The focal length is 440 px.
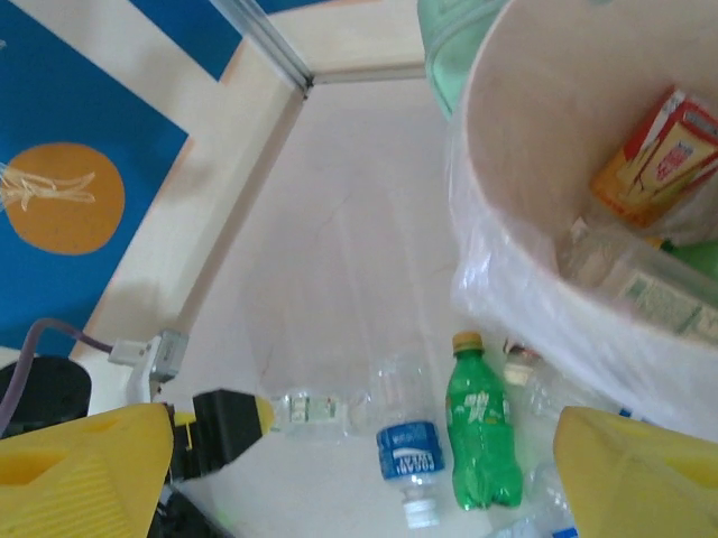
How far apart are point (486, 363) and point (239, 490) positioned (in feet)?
1.202

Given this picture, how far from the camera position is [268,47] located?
814 mm

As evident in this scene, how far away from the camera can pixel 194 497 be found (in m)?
0.606

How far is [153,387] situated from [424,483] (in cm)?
26.2

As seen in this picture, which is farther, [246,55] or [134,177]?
[246,55]

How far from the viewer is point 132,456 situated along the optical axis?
8.0 cm

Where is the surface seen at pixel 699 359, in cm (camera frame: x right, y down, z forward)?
(10.8, 2.9, 13.8)

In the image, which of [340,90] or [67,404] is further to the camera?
[340,90]

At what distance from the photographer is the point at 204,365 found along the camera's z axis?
698 millimetres

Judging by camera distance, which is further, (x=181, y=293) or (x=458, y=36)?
(x=181, y=293)

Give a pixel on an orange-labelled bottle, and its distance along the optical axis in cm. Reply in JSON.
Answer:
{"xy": [656, 157], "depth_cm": 31.1}

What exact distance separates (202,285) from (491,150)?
66.3cm

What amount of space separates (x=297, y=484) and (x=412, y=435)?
0.636 feet

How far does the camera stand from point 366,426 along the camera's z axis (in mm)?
511

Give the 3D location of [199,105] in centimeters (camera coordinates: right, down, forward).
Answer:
(-27.1, -28.0, 75.3)

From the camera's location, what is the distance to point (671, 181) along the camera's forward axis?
31.2 centimetres

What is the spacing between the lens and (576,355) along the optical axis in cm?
18.0

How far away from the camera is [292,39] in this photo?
2.651 feet
